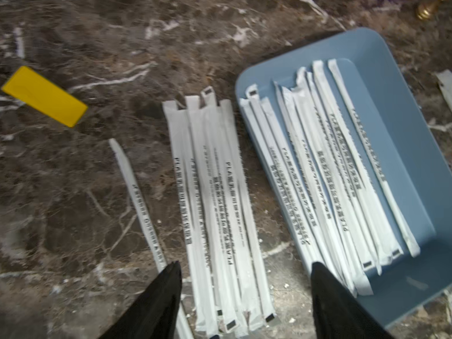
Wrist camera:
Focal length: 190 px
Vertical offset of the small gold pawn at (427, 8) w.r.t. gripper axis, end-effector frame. Up: 14.5 centimeters
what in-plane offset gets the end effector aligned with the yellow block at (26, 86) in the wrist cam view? Left: 21.1 centimeters, then up: 6.4 centimeters
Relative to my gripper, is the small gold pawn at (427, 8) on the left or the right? Right
